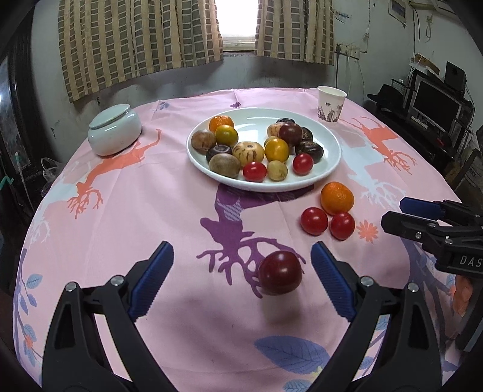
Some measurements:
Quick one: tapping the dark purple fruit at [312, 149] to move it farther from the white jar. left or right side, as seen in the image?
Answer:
left
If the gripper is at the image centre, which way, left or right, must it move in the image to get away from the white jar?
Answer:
right
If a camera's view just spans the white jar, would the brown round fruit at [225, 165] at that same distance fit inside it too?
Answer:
yes
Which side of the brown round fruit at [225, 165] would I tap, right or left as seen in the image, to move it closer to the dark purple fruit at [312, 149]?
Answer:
left
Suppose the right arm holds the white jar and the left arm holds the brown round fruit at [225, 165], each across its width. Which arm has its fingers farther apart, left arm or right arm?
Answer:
right arm
